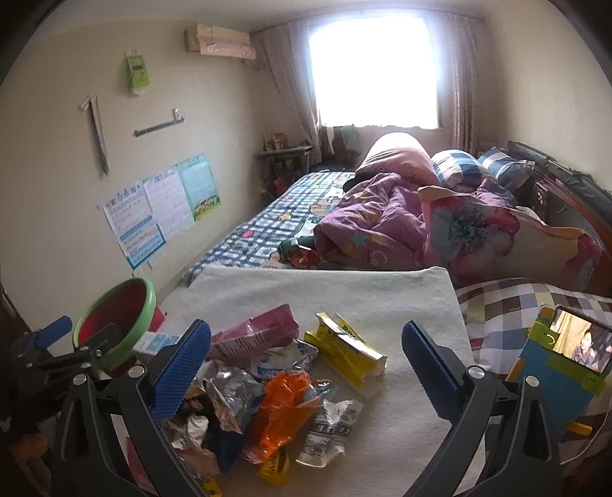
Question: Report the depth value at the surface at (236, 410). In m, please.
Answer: 0.20 meters

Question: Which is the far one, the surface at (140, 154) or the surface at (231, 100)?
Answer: the surface at (231, 100)

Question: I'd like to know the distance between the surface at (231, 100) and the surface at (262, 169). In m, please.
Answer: 1.04 meters

